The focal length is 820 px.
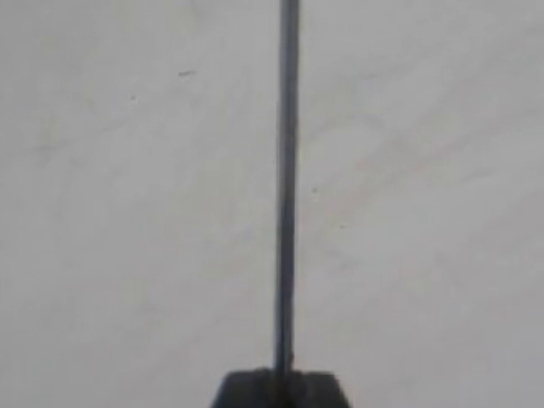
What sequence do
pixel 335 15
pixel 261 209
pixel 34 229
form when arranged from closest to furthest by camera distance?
pixel 335 15
pixel 261 209
pixel 34 229

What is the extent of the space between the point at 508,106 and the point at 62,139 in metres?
0.118

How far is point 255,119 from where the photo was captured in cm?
21.1

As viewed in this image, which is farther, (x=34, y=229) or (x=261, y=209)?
(x=34, y=229)

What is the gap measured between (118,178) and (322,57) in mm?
67

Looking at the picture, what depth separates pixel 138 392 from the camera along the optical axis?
24.7 cm

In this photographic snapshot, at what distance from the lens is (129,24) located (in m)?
0.213

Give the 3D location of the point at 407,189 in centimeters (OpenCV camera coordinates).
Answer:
(3.4, -0.4, 20.6)

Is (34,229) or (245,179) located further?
(34,229)

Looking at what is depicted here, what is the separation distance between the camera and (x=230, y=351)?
0.234 m

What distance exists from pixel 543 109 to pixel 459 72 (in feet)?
0.069

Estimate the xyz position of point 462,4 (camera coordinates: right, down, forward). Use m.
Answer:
(0.044, -0.046, 0.190)

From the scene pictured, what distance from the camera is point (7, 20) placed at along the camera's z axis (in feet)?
0.727

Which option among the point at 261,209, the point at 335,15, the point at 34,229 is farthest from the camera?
the point at 34,229

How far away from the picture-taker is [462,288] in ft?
0.688

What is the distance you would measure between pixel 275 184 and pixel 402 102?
0.040m

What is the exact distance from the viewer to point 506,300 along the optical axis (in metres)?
0.208

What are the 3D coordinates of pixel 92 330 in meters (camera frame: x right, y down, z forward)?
(-0.053, 0.038, 0.245)

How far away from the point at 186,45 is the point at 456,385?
0.372ft

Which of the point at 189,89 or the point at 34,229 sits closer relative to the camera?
the point at 189,89

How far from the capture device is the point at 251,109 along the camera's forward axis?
21.1cm

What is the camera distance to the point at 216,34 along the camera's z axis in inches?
8.17

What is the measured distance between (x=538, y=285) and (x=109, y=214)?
11.6cm
